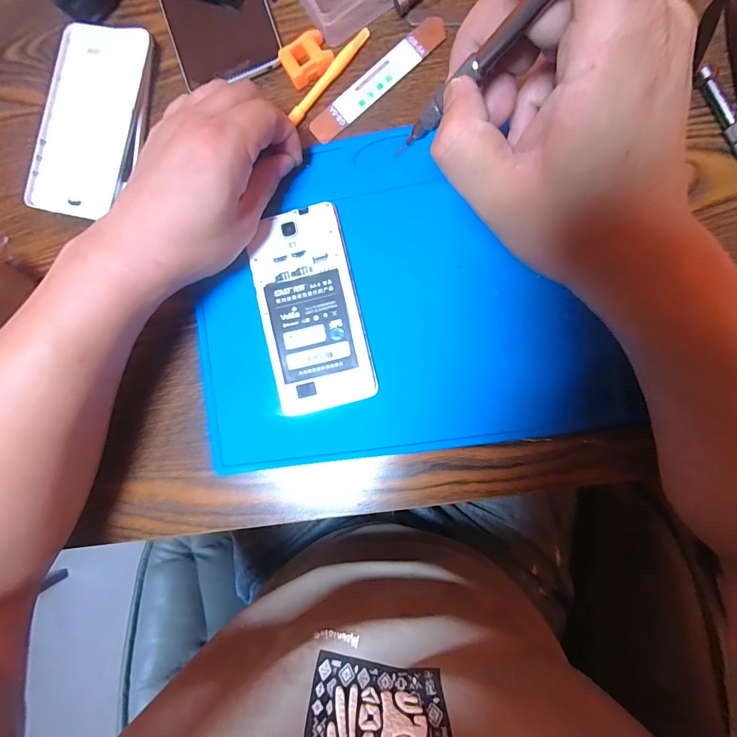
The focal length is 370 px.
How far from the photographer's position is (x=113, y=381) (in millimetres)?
244

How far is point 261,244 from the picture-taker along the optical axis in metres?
0.270

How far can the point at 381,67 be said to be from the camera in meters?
0.271

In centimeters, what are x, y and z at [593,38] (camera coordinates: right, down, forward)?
(6.7, -9.8, 11.1)

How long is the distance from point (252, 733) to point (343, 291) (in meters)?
0.273

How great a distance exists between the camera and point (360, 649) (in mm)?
271

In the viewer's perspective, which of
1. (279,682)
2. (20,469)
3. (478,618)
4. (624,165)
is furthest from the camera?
(478,618)

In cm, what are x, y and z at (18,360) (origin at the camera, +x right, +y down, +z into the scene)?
(-18.6, -0.4, 19.9)

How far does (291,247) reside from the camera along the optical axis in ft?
0.878

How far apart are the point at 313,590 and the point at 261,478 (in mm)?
137

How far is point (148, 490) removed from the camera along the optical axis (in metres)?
0.286

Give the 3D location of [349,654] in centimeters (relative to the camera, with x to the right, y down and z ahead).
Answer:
(-1.4, 20.5, 26.8)

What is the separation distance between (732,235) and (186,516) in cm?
43.0

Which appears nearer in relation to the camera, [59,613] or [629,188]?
[629,188]

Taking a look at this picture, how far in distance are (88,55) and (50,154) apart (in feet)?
0.271

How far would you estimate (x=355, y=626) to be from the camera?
0.279 m

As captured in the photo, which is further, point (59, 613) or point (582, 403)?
point (59, 613)

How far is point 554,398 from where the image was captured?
252 millimetres

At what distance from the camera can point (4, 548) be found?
8.32 inches

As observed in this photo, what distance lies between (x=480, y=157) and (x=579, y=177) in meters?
0.036

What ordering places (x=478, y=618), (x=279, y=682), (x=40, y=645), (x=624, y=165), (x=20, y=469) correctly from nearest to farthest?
1. (x=624, y=165)
2. (x=20, y=469)
3. (x=279, y=682)
4. (x=478, y=618)
5. (x=40, y=645)

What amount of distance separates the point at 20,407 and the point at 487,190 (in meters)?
0.257

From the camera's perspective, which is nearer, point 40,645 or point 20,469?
point 20,469
